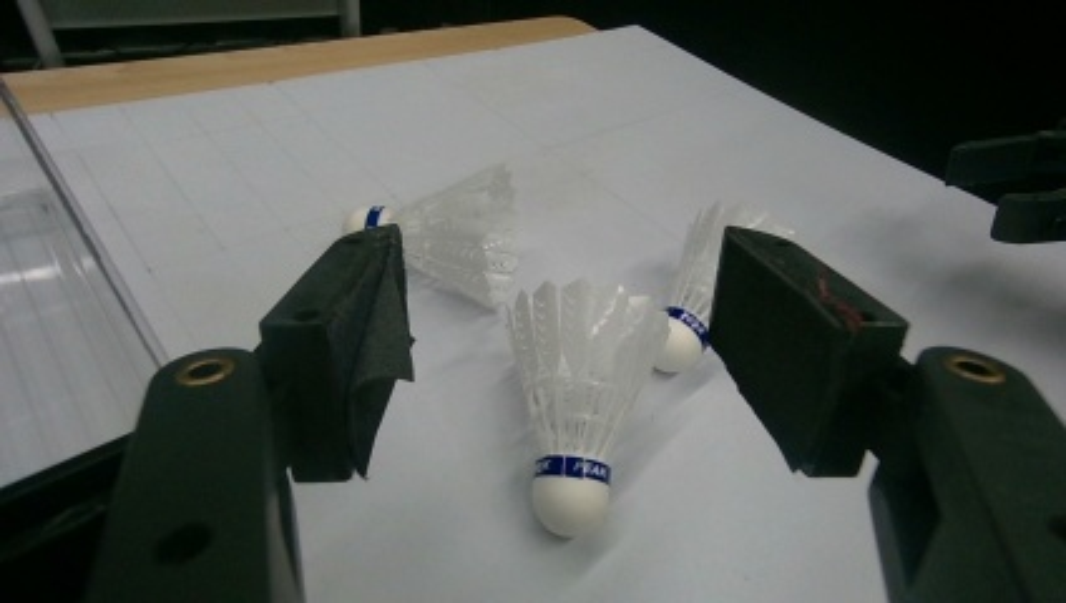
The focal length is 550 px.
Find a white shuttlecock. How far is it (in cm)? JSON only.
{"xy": [587, 332], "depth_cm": 18.5}
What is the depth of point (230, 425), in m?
0.063
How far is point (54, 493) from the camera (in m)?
0.062
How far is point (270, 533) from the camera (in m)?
0.052
